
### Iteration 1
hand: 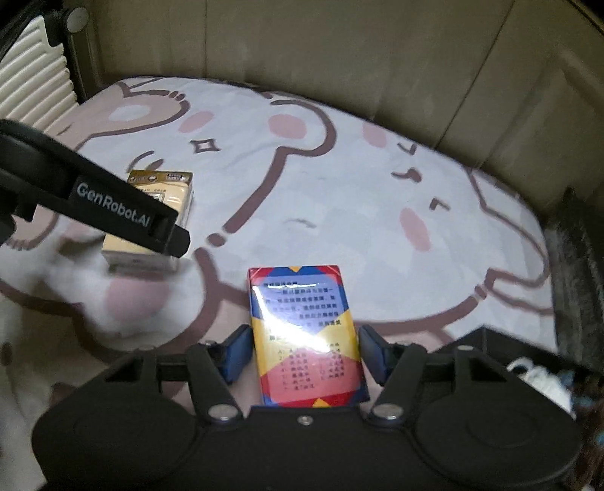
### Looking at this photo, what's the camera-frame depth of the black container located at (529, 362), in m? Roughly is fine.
The depth is 0.11 metres.

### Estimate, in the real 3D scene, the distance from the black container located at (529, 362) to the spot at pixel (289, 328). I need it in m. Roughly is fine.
Roughly 0.13 metres.

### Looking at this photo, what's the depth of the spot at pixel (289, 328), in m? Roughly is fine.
The spot at pixel (289, 328) sits about 0.13 metres away.

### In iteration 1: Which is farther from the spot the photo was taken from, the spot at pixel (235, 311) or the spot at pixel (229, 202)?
The spot at pixel (229, 202) is further.

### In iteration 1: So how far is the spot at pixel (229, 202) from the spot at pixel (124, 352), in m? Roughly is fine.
About 0.14 metres apart.


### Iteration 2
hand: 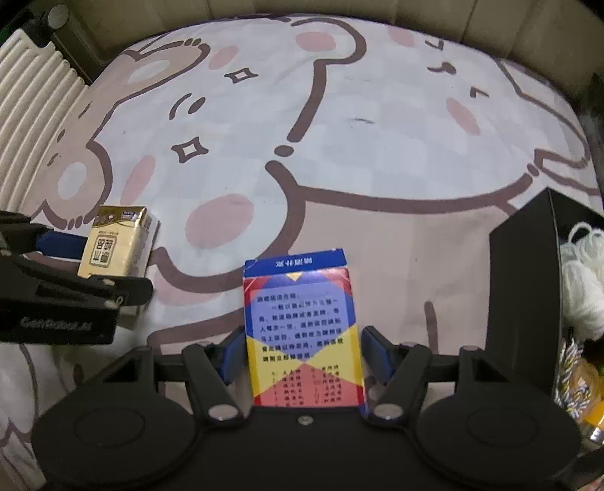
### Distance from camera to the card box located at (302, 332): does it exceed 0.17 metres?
No.

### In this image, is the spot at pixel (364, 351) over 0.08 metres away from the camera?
Yes.

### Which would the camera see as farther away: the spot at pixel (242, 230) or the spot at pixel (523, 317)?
I'd go with the spot at pixel (242, 230).

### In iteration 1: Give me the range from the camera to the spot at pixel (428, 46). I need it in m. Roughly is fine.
Roughly 0.22 metres from the viewpoint.

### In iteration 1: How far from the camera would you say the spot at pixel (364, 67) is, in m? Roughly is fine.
0.27 metres or so.

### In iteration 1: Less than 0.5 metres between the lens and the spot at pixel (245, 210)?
Yes.

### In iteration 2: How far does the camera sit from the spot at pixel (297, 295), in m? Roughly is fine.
Close to 0.13 metres.

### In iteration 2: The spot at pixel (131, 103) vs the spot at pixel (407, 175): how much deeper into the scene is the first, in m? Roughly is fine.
Depth difference is 0.05 metres.

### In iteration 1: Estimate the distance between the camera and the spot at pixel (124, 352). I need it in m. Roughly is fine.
Around 0.14 metres.

